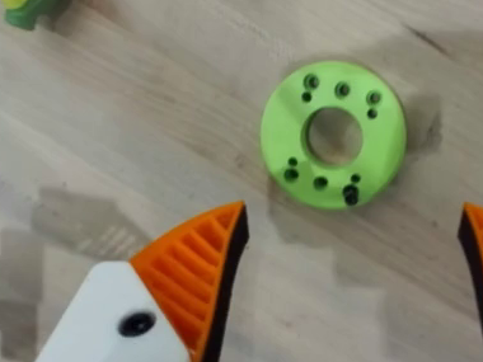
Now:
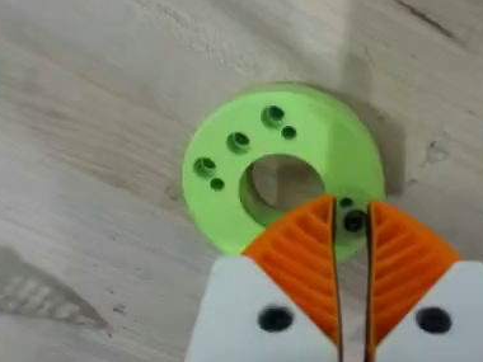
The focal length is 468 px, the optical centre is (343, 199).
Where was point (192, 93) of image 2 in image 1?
[264, 86]
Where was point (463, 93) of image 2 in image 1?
[452, 90]
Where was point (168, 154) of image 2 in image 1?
[242, 131]
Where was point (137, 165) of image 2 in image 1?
[218, 139]
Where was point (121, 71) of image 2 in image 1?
[215, 70]
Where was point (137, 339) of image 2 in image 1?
hidden
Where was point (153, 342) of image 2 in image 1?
hidden
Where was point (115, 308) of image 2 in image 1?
hidden
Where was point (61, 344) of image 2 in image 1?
hidden
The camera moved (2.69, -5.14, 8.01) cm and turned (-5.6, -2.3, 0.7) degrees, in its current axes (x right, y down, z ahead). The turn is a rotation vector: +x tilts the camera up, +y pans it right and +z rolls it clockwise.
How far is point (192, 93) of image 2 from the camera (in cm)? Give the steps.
In image 1: (264, 86)
Lens distortion: small
Without the rotation = (264, 86) rotated by (5.6, 2.3, -0.7) degrees = (280, 38)
Disparity in x = 280 - 192 = 88 px
Pixels from centre = 280 - 343 = -63 px
Depth = (focal length * move right - pixels from centre * move ahead) / disparity = (468 * 2.69 - (-63) * 8.01) / 88 = (1258.92 - (-504.63)) / 88 = 1763.55 / 88 = 20.0 cm
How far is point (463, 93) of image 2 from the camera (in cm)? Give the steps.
In image 1: (452, 90)
Lens distortion: small
Without the rotation = (452, 90) rotated by (5.6, 2.3, -0.7) degrees = (474, 38)
Disparity in y = 38 - 93 = -55 px
Pixels from centre = 38 - 199 = -161 px
Depth = (focal length * move down - pixels from centre * move ahead) / disparity = (468 * (-5.14) - (-161) * 8.01) / (-55) = (-2405.52 - (-1289.61)) / (-55) = -1115.91 / (-55) = 20.3 cm
